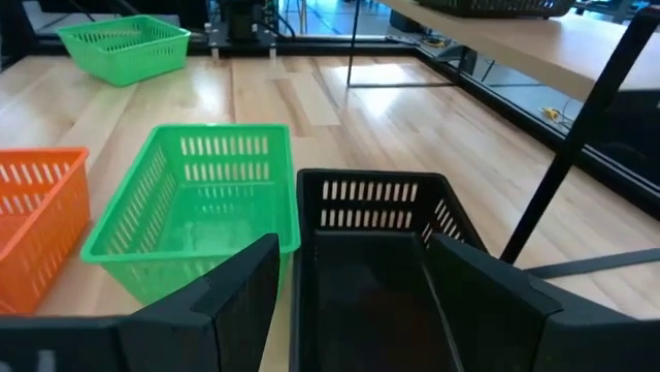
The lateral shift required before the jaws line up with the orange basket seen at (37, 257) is 18cm left.
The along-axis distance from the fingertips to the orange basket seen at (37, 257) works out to 7cm.
